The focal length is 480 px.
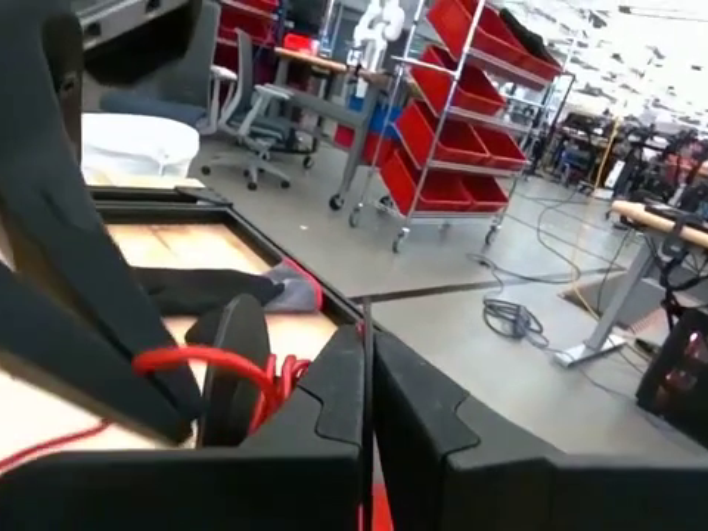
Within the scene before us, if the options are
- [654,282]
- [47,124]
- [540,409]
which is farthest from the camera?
[654,282]

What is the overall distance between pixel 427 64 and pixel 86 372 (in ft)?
9.92

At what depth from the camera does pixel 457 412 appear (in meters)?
0.07

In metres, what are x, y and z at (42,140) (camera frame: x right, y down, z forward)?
(-0.057, -0.023, 0.083)

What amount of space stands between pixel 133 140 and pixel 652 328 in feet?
9.56

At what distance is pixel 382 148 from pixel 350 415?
10.968ft

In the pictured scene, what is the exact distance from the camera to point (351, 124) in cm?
338.8

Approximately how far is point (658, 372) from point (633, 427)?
0.950 ft

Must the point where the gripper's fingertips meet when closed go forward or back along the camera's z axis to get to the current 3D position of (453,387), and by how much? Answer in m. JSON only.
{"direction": "back", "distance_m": 0.032}

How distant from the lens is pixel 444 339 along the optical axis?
219.6cm

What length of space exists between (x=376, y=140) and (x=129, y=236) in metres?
2.98

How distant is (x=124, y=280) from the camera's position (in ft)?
0.28

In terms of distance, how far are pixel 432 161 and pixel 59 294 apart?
3.00m

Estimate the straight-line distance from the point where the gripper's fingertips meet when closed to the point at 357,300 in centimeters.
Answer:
218.0

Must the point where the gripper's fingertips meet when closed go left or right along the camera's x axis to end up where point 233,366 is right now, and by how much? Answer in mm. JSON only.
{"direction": "left", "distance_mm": 31}

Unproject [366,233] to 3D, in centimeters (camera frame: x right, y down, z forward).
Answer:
(7.6, -21.2, 321.1)

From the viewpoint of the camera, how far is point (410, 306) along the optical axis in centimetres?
240.4

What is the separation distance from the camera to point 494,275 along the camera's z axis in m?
3.19

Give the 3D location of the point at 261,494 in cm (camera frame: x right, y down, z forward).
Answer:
(-0.7, 1.7, 3.5)

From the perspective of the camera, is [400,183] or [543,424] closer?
[543,424]

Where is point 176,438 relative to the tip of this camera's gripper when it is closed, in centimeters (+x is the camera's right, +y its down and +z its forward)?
(-3.6, 1.3, -2.3)

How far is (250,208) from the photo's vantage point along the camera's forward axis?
2.99m

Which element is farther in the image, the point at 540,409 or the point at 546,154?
the point at 546,154

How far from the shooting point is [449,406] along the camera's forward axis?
0.232ft

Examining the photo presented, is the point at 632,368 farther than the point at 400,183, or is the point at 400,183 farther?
the point at 400,183

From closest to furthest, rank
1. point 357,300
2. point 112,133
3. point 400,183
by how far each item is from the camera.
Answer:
point 112,133
point 357,300
point 400,183

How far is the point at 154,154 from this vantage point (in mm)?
1512
